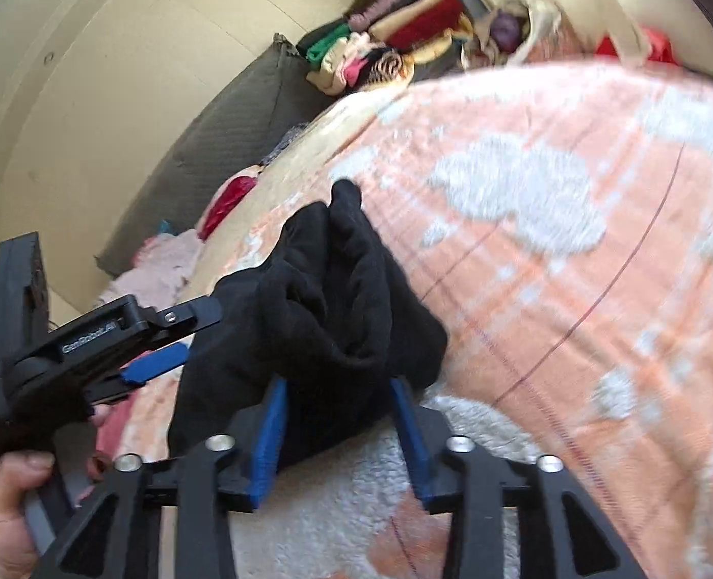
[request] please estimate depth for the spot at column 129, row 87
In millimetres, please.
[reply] Estimated at 1467 millimetres.
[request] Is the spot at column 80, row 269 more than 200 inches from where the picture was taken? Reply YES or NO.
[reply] NO
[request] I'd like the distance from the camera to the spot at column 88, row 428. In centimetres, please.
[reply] Its depth is about 9.0 centimetres.
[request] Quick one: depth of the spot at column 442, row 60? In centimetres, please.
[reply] Close to 122.0 centimetres.
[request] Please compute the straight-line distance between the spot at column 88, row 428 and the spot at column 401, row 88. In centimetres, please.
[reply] Estimated: 93.7 centimetres.
